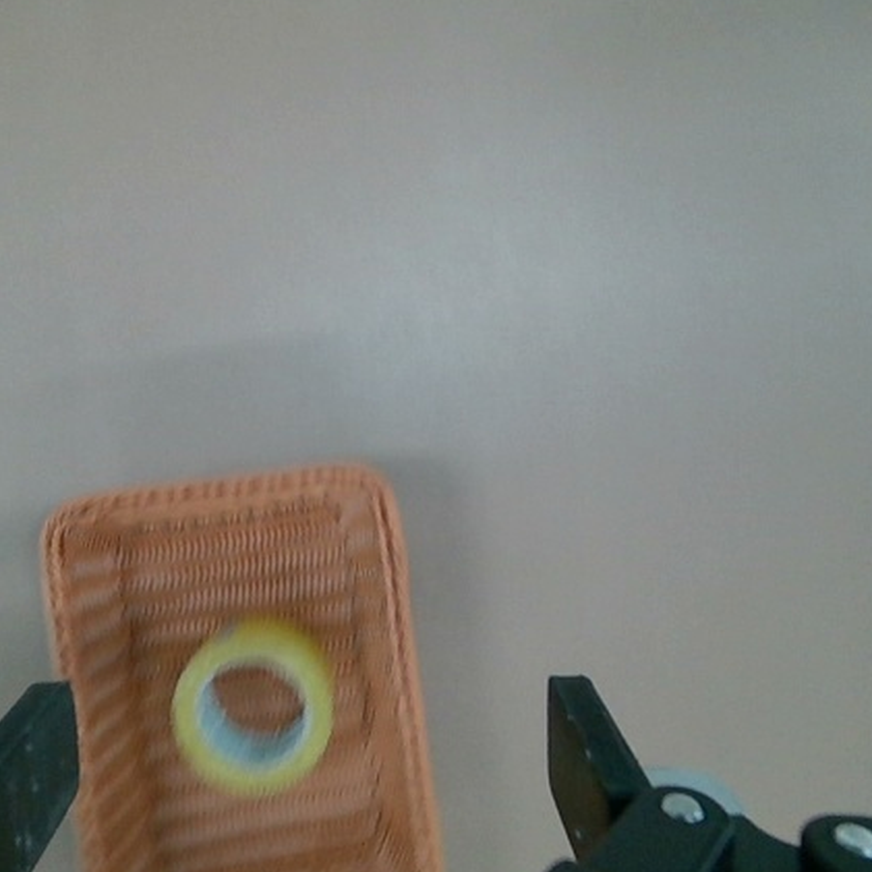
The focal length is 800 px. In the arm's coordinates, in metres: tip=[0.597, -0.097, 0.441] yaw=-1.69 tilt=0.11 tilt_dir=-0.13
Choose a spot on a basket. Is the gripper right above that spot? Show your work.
Basket: at (398, 728)
Going straight down, the gripper lands at: (344, 485)
Error right in the picture ≈ 0.034 m
Error up in the picture ≈ -0.169 m
Picture right, in the arm's axes = (cos(yaw), sin(yaw)) = (cos(-1.69), sin(-1.69)) = (-0.119, -0.993)
Picture up, in the arm's axes = (-sin(yaw), cos(yaw)) = (0.993, -0.119)
Move = error right × picture right + error up × picture up = 0.034 × (-0.119, -0.993) + (-0.169) × (0.993, -0.119) = (-0.172, -0.014) m
New position = tip + move = (0.597, -0.097) + (-0.172, -0.014) = (0.425, -0.111) m
Length of the move = √((-0.172)² + (-0.014)²) = 0.173 m
Lined up (within 0.02 m)? 0.173 ≥ 0.02, so no
